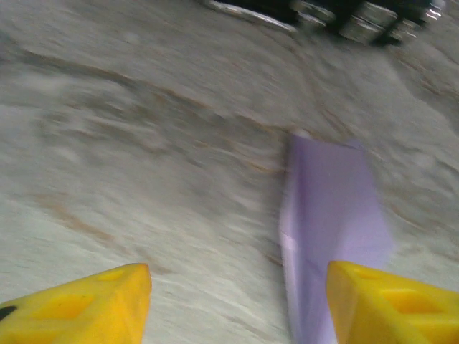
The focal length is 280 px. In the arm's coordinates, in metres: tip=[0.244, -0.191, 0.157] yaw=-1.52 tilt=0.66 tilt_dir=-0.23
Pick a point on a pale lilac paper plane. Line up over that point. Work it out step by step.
Pale lilac paper plane: pixel (332, 218)
Where the gripper would land: (199, 247)
Error right in the picture ≈ 0.119 m
Error up in the picture ≈ 0.024 m
Picture right, in the arm's axes = (cos(yaw), sin(yaw)) = (cos(-1.52), sin(-1.52)) = (0.051, -0.999)
Picture up, in the arm's axes = (-sin(yaw), cos(yaw)) = (0.999, 0.051)
Move = error right * picture right + error up * picture up = 0.119 * (0.051, -0.999) + 0.024 * (0.999, 0.051) = (0.030, -0.118) m
New position = tip + move = (0.244, -0.191) + (0.030, -0.118) = (0.274, -0.309) m
Distance to move = sqrt(0.030^2 + (-0.118)^2) = 0.122 m
Lined up to begin with (within 0.02 m)? 0.122 >= 0.02, so no
